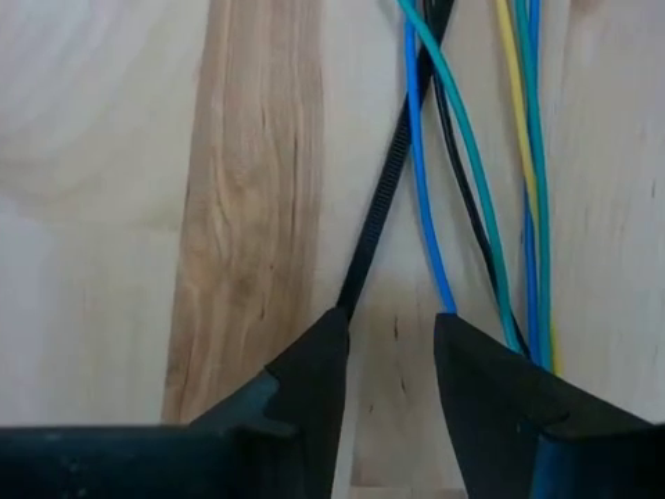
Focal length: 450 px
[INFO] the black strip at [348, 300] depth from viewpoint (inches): 4.2
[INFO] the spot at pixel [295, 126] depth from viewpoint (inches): 4.1
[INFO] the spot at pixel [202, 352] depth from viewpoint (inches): 4.3
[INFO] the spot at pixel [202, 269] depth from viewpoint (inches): 4.1
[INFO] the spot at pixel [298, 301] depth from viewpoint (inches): 4.1
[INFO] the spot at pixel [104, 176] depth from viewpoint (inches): 4.0
